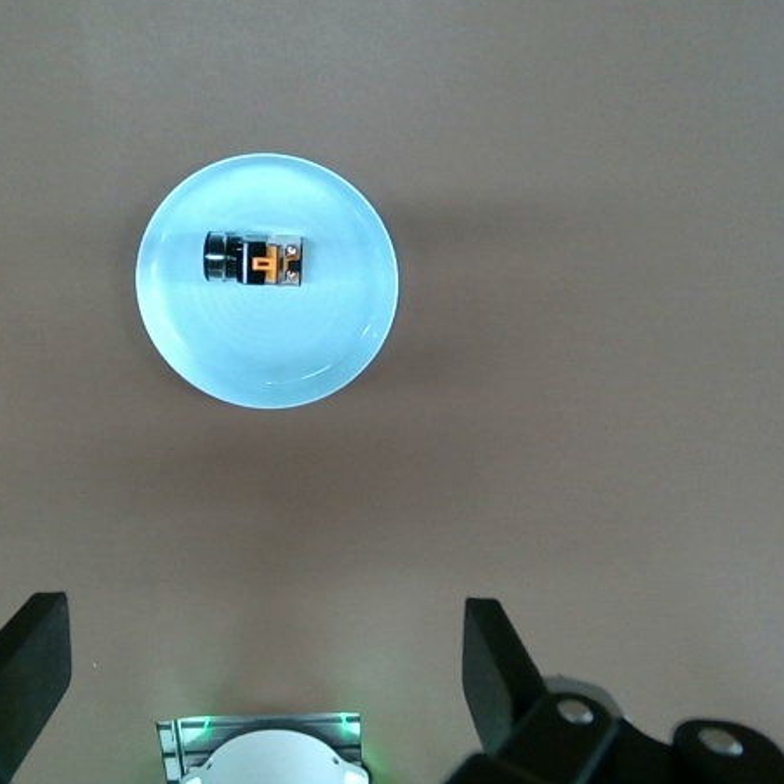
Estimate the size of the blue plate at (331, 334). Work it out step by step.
Real size: about 18.6 cm
Edges: (174, 189), (358, 373)
Size in pixels = sqrt((358 - 174)^2 + (373 - 189)^2) = 260 px
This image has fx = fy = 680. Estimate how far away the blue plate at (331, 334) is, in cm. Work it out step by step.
Depth = focal length * real size / size in pixels = 680 * 18.6 / 260 = 48.6 cm
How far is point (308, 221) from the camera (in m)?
0.475
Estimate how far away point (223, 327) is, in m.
0.502
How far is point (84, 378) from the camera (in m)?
0.518
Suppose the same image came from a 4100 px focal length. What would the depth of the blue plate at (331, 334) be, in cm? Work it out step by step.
Depth = focal length * real size / size in pixels = 4100 * 18.6 / 260 = 293.3 cm
